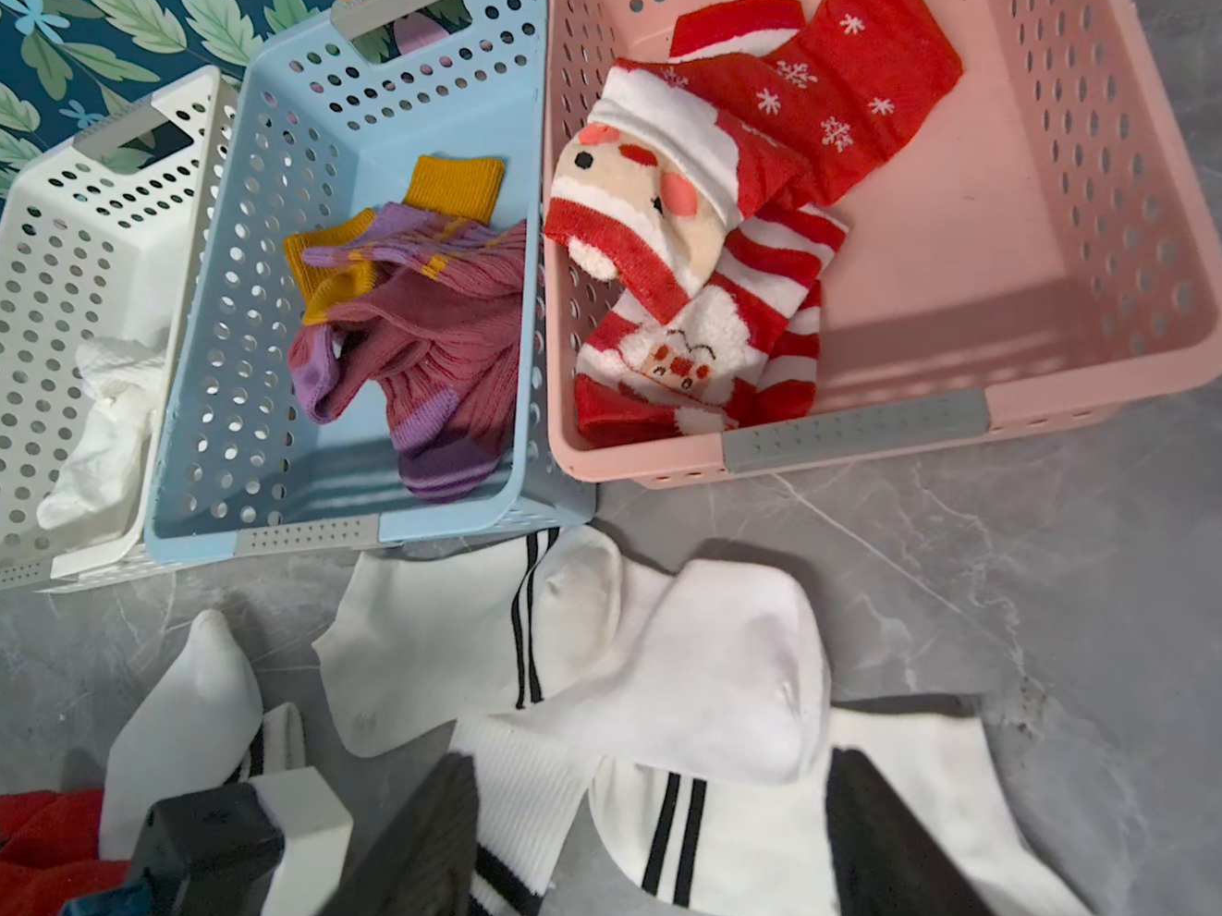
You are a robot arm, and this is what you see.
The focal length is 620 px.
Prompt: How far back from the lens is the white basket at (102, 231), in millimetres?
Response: 488 mm

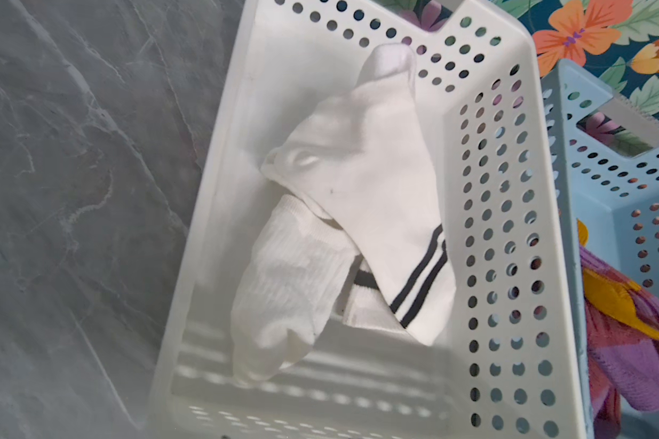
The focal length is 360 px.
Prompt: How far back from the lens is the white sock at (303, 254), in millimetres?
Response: 206 mm

